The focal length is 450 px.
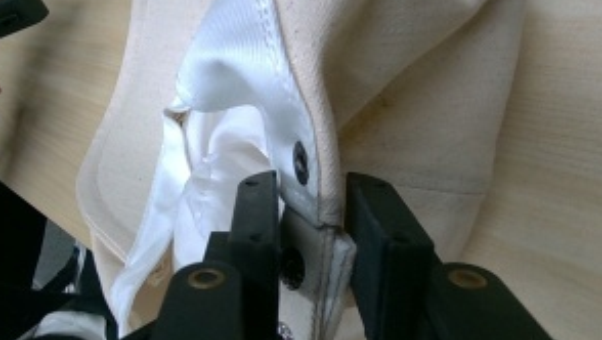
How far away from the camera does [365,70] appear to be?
0.103 m

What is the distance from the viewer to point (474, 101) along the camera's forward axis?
142 millimetres

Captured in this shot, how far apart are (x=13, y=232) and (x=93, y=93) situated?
1188 millimetres

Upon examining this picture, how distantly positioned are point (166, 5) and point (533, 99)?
22.4 centimetres

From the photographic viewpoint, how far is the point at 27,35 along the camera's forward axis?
410mm

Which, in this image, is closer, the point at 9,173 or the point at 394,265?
the point at 394,265

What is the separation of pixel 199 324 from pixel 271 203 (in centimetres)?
3.5

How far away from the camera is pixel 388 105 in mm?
131

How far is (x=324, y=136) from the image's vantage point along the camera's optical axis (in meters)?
0.089

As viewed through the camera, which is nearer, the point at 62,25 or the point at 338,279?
the point at 338,279

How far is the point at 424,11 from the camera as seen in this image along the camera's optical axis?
10.5 cm

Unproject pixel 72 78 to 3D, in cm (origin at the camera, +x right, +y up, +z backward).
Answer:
(-18.9, 7.5, -35.6)

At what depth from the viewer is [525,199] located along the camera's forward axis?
16.4 centimetres

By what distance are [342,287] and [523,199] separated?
0.105 meters

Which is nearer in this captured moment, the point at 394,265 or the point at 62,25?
the point at 394,265

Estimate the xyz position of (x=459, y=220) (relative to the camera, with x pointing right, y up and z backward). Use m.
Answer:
(0.055, -0.018, -0.159)

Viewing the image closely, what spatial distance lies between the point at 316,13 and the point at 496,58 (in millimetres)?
75

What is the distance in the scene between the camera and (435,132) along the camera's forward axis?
0.459ft

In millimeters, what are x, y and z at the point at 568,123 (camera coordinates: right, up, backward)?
(91, 16, -158)

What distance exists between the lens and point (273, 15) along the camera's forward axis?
92mm

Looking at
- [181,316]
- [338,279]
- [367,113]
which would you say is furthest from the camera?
[367,113]

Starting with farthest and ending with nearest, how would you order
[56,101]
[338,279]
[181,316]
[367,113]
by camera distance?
1. [56,101]
2. [367,113]
3. [338,279]
4. [181,316]
